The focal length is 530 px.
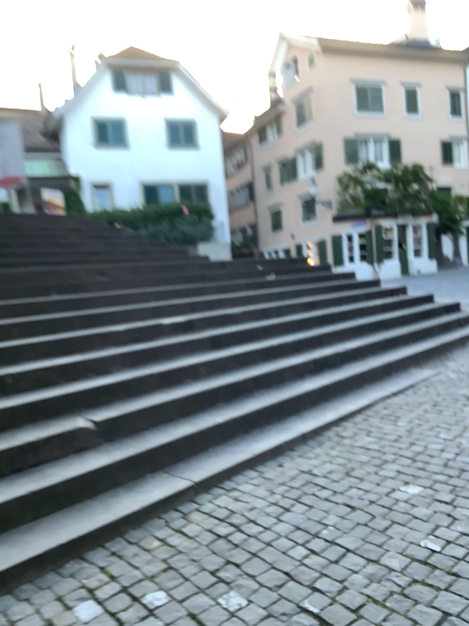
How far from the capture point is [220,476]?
3084mm

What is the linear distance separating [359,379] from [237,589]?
3.09 metres

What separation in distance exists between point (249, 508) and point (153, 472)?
665 millimetres

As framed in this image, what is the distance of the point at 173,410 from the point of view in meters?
3.73

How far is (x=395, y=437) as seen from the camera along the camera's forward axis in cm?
357

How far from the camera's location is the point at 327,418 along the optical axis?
3.97 metres

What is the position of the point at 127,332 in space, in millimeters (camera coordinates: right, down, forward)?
(-960, 238, 4758)

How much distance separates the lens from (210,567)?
7.35 ft

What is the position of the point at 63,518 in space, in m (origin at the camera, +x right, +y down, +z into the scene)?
(-0.83, 1.03, 2.56)

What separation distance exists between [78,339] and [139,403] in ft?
3.34

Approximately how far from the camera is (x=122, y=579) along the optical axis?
2.20 metres

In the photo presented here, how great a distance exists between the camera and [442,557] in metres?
2.20

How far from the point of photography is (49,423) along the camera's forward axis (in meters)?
3.21

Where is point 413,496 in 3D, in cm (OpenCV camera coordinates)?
(93, 98, 273)

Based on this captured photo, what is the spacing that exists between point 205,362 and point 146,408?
97 centimetres

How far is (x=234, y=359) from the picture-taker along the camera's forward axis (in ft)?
15.5

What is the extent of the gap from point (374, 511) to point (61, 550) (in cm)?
148

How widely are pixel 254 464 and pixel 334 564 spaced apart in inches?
43.9
